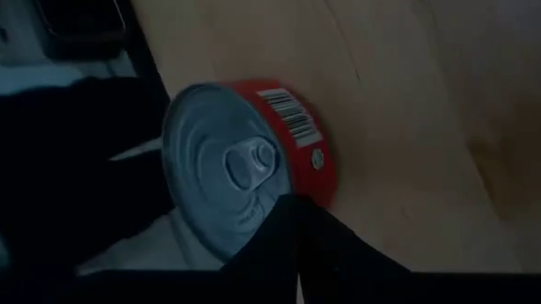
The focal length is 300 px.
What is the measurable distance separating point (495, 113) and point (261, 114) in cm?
7.5

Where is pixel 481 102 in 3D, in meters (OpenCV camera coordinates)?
(0.064, -0.015, 0.092)

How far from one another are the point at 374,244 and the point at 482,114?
2.65 inches

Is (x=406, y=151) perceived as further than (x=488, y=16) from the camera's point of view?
Yes

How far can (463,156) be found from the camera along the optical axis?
0.326ft

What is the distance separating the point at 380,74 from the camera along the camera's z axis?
0.109 meters

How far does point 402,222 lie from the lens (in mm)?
119

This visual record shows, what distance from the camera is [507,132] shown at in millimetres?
90

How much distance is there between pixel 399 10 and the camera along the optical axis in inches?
3.91

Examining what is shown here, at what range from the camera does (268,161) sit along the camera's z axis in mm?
122

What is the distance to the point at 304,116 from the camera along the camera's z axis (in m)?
0.125

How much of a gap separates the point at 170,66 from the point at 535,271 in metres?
0.198

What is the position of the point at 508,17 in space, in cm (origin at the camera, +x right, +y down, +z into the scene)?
(6.5, -3.7, 8.3)

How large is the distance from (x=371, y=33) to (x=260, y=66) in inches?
2.15

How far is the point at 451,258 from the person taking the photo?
111 mm

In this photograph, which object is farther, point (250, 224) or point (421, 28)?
point (250, 224)

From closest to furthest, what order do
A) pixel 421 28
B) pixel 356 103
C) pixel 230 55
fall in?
1. pixel 421 28
2. pixel 356 103
3. pixel 230 55
